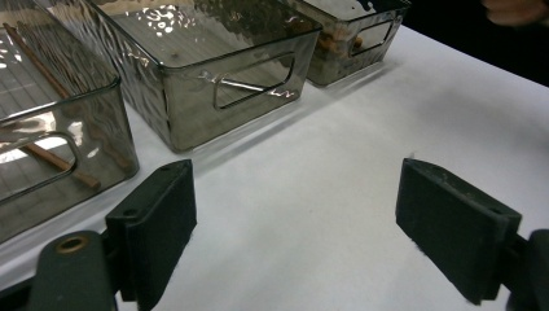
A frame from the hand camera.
### Work out how far the spot at (219, 69) is from the camera's viewpoint. Measure in cm. Number only.
18.9

### Report the depth value at the spot at (33, 105). Measure in cm. Number only.
22.7

### Depth of the spot at (202, 118) from the viewer in cm? Number only.
21.1

### Please tell me whether the spot at (328, 297) or the spot at (500, 119) is farther from the camera.
spot at (500, 119)

### How far does the camera sit from the spot at (367, 241) in cm? Number only.
19.7

### Could you estimate how far the spot at (190, 138) is from the camera in cm? Number only.
21.5

